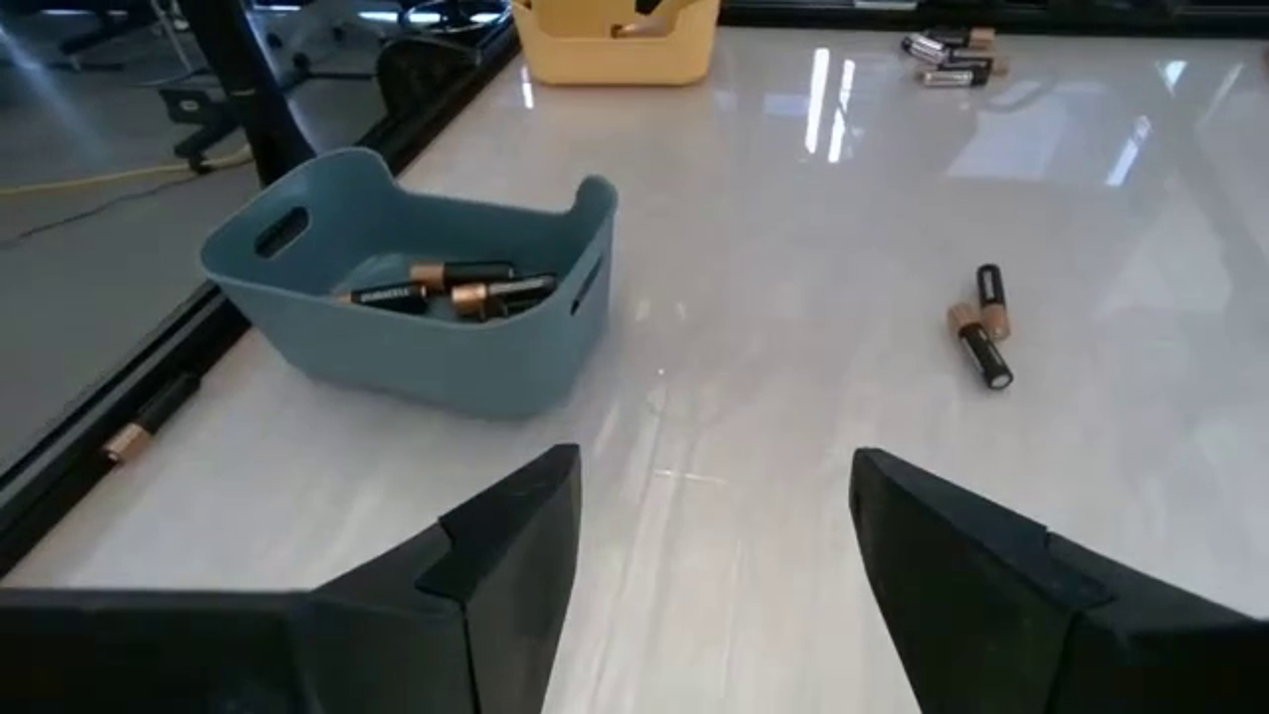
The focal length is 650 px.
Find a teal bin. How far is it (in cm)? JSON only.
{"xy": [328, 237], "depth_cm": 30.4}
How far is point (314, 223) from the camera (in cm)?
29.8
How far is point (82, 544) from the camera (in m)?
0.225
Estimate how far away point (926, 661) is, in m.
0.080
